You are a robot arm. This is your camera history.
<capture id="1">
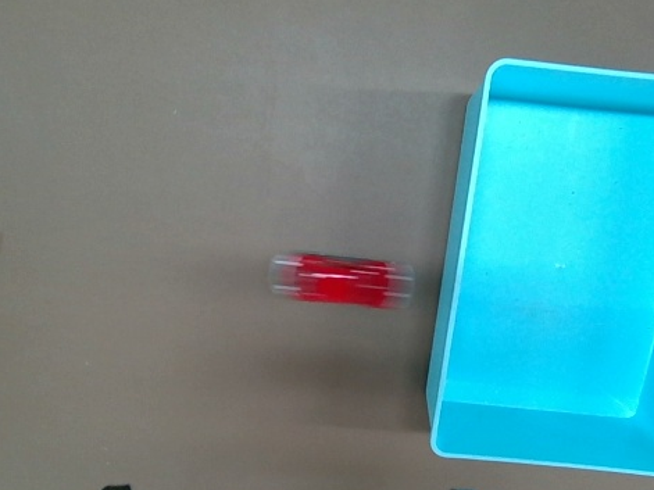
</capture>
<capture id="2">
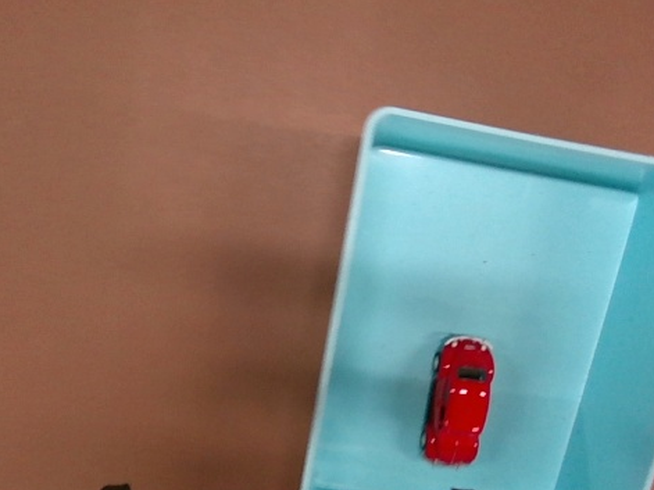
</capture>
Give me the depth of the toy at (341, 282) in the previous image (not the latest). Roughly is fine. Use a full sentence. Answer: From the lens, the toy at (341, 282) in the previous image (not the latest) is about 0.49m away.
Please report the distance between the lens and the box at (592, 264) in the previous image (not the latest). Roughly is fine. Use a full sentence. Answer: In camera coordinates, the box at (592, 264) in the previous image (not the latest) has a depth of 0.52m.
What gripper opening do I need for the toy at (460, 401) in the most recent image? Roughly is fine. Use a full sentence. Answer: The toy at (460, 401) in the most recent image is roughly 0.05m across.
